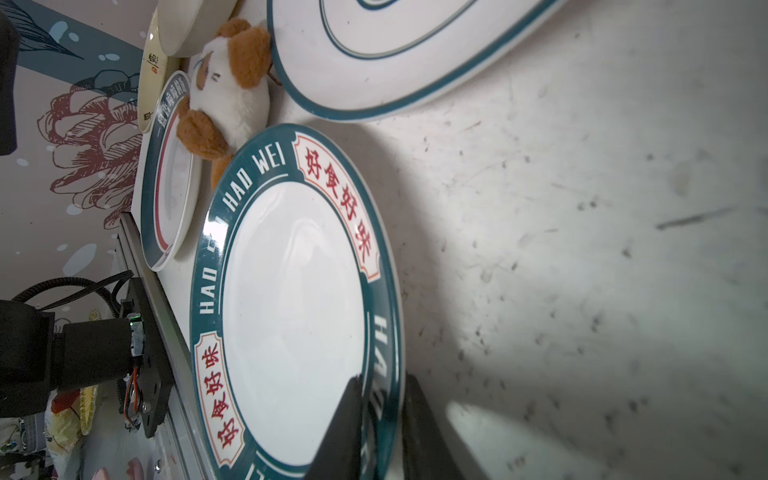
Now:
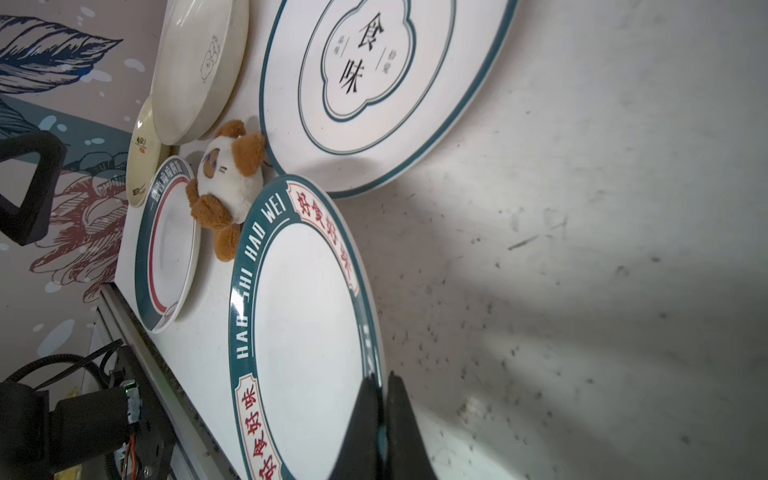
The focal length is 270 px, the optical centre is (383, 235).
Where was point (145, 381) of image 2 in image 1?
[151, 317]
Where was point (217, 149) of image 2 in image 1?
[212, 51]
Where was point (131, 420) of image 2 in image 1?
[134, 353]
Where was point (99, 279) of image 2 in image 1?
[119, 208]
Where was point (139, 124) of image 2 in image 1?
[150, 37]
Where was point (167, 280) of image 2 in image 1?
[171, 215]
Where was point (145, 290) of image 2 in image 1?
[149, 223]
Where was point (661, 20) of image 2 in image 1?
out of view
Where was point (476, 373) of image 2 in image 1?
[553, 420]
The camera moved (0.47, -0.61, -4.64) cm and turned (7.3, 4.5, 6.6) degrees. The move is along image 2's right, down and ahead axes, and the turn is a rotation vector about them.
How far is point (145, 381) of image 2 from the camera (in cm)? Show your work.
In image 1: (151, 317)
Lens distortion: small, but non-square pixels can throw off triangulation
Estimated depth ≈ 32.1 cm
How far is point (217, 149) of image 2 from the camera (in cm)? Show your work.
In image 1: (212, 51)
Lens distortion: small, but non-square pixels can throw off triangulation
Estimated depth ≈ 20.2 cm
